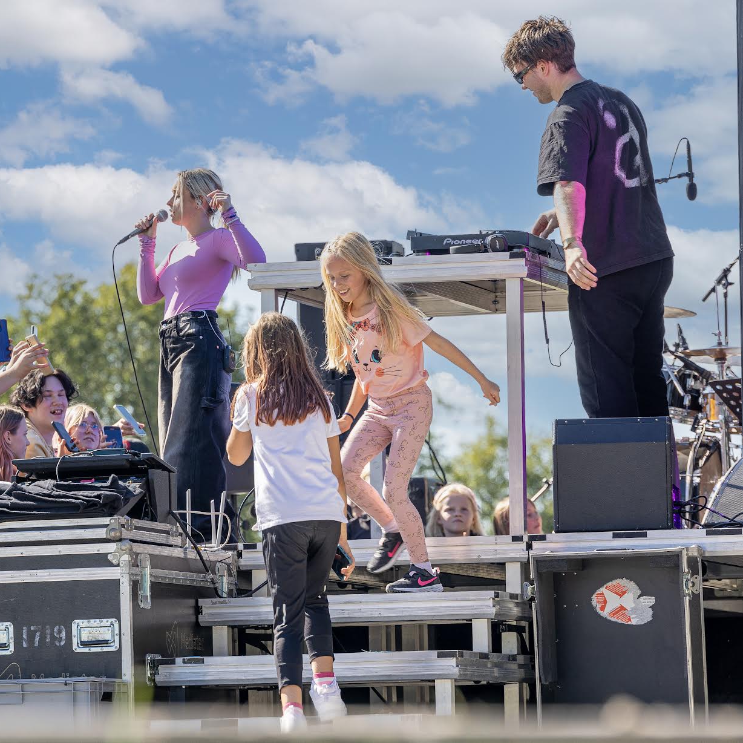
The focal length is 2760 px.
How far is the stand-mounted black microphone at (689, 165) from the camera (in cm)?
1600.0
